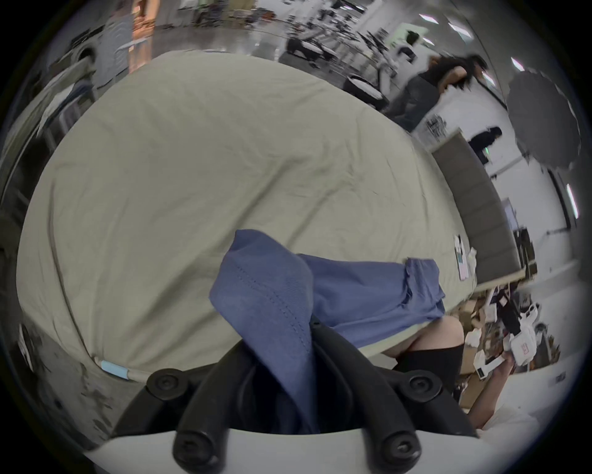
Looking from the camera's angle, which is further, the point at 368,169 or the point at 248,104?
the point at 368,169

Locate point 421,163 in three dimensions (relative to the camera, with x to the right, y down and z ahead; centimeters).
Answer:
(80.7, -48.0, 87.9)

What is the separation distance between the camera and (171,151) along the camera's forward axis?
0.800 feet

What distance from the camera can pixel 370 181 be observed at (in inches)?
18.54

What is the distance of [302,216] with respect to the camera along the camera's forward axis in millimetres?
320

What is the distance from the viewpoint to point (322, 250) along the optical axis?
1.035 ft

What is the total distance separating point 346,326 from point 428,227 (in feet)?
1.920

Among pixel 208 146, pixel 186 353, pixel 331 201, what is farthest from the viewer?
pixel 331 201

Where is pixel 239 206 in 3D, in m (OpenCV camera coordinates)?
(-0.091, -0.050, 0.271)

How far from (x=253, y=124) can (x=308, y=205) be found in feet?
0.781

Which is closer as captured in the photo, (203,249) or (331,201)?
(203,249)

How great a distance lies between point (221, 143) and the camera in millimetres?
295

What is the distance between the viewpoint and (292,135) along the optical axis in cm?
38.9

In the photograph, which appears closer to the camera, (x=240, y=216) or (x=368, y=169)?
(x=240, y=216)

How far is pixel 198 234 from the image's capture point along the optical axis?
230mm

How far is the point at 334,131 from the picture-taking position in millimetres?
487

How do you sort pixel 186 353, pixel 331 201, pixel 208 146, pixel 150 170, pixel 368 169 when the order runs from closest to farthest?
pixel 186 353
pixel 150 170
pixel 208 146
pixel 331 201
pixel 368 169

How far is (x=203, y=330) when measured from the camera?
19.3 centimetres

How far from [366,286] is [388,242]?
0.161 m

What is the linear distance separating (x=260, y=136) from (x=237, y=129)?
5.4 cm

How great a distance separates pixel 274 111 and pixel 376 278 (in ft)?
1.629

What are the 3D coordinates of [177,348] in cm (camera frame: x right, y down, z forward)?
(-15.9, 14.8, 16.8)

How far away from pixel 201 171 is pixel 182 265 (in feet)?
0.530
